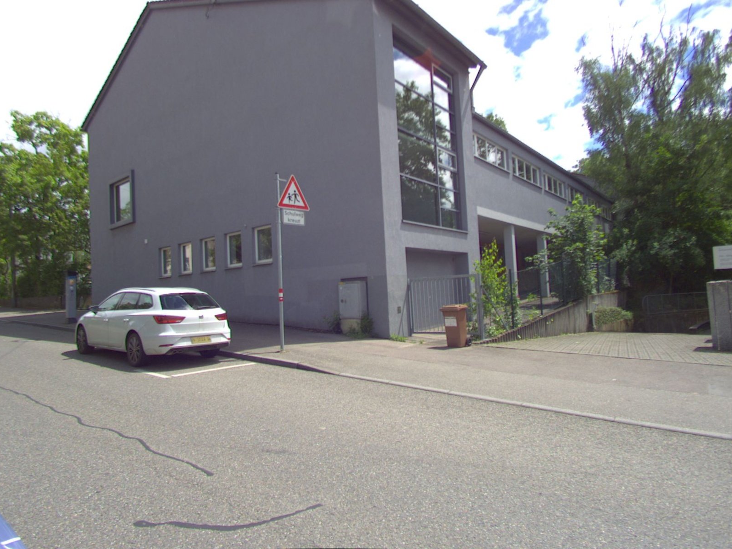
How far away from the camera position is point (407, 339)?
11.4 m

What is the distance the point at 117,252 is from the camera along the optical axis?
2128cm

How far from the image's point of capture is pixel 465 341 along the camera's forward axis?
33.8 ft

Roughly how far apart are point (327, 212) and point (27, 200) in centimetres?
2525

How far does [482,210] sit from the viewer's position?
17.3 metres

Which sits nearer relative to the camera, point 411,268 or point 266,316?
point 411,268

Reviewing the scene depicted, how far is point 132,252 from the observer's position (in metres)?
20.3

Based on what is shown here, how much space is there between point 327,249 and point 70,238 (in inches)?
822

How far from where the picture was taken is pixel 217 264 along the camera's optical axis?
16.2 metres

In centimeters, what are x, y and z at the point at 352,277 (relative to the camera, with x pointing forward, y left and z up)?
(1250, 37, -8)

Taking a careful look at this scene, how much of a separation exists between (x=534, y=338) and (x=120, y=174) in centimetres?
1956

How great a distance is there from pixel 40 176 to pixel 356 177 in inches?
1085

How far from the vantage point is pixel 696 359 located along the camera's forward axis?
8096 millimetres

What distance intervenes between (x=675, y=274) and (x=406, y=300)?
22905mm

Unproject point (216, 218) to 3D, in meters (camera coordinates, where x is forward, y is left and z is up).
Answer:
(16.28, 5.43, 1.97)

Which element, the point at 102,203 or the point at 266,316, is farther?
the point at 102,203

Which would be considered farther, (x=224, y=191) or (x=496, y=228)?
(x=496, y=228)

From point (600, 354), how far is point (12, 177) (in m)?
35.5

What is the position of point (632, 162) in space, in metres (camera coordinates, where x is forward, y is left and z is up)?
(29.98, -16.80, 6.90)

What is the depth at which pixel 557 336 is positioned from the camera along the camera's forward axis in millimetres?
13481

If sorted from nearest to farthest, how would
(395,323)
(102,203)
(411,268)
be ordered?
(395,323) → (411,268) → (102,203)

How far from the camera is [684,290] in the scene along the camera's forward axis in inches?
1117

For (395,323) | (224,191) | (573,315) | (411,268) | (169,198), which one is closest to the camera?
(395,323)
